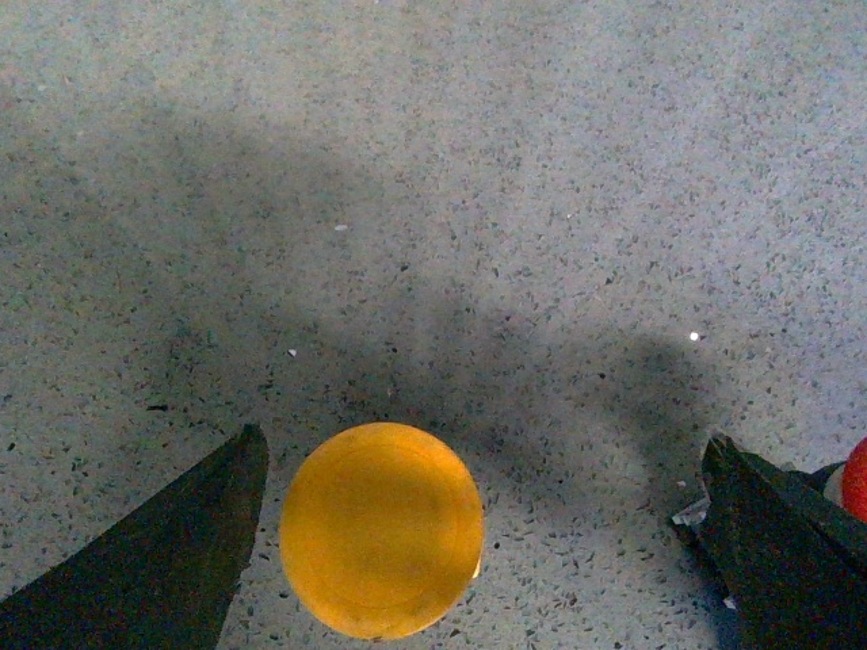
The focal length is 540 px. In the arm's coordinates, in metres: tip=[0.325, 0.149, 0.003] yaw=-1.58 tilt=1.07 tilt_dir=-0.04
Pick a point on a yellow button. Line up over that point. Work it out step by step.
Yellow button: pixel (382, 532)
Going straight down, the gripper lands at: (477, 451)
Gap right in the picture ≈ -0.018 m
Gap up in the picture ≈ -0.016 m
Picture right, in the arm's axes = (cos(yaw), sin(yaw)) = (cos(-1.58), sin(-1.58)) = (-0.009, -1.000)
Picture up, in the arm's axes = (-sin(yaw), cos(yaw)) = (1.000, -0.009)
Move = gap right · picture right + gap up · picture up = -0.018 · (-0.009, -1.000) + (-0.016) · (1.000, -0.009) = (-0.016, 0.018) m
Goal = tip + move = (0.325, 0.149) + (-0.016, 0.018) = (0.309, 0.167) m
Distance to move = √((-0.016)² + 0.018²) = 0.024 m
Lined up before moving (within 0.02 m)? 0.024 ≥ 0.02, so no
